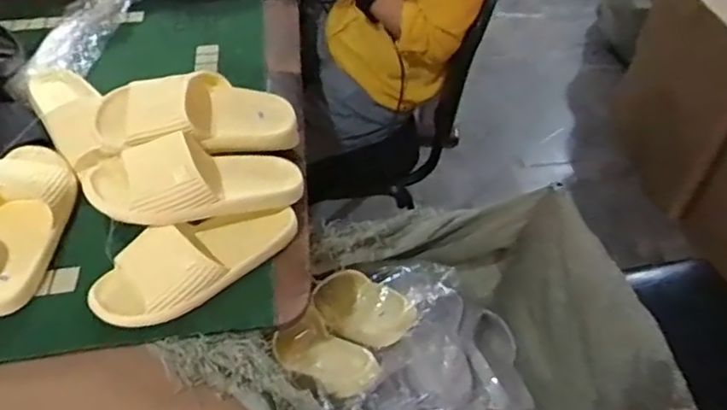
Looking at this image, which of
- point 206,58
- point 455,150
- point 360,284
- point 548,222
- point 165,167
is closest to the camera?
point 165,167

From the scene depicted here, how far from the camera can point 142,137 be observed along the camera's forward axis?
2.448ft

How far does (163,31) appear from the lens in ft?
3.884

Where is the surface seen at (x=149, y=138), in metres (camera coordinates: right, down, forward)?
(-0.264, -0.082, 0.745)

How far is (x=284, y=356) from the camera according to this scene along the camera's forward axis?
0.835 metres

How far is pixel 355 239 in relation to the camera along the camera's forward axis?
2.999ft

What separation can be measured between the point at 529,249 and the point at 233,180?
0.419 meters

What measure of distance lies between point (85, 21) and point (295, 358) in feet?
2.599

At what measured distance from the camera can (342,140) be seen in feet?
4.122

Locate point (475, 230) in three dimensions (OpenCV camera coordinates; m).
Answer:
(0.166, 0.037, 0.890)

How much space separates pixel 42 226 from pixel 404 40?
702mm

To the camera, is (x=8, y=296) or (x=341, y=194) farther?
(x=341, y=194)

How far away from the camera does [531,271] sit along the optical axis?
0.869m

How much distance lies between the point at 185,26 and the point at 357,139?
0.408 meters

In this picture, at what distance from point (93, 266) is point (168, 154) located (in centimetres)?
17.9

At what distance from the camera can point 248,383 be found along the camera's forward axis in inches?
25.58

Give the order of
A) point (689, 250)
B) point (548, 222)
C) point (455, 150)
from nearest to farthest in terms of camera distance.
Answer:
point (548, 222), point (689, 250), point (455, 150)

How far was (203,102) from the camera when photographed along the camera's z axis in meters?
0.801

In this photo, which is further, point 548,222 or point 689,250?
point 689,250

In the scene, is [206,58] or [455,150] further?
[455,150]

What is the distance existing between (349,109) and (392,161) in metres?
0.149

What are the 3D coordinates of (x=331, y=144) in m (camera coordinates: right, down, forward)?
(-0.066, -0.125, 1.249)

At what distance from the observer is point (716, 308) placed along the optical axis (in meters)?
1.037
